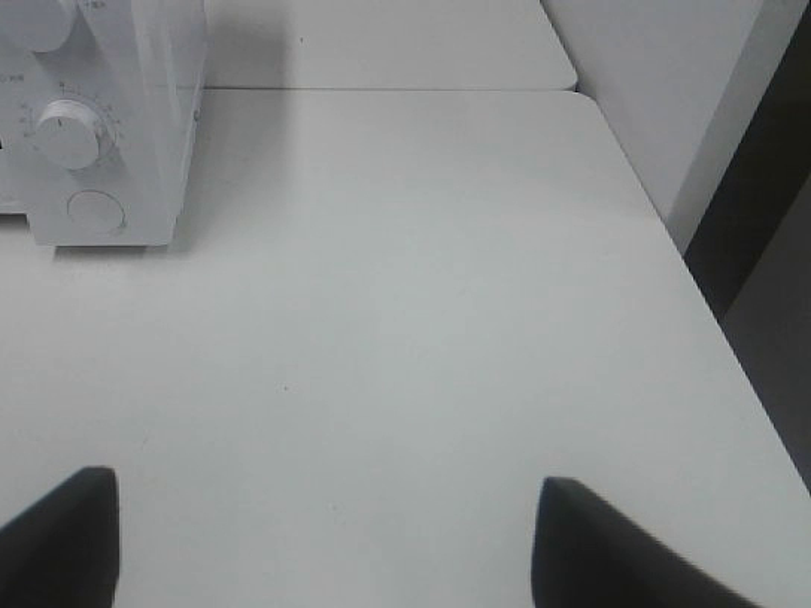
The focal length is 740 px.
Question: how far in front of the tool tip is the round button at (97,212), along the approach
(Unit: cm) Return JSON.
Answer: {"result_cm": 38.5}

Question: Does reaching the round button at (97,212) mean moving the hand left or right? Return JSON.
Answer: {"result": "left"}

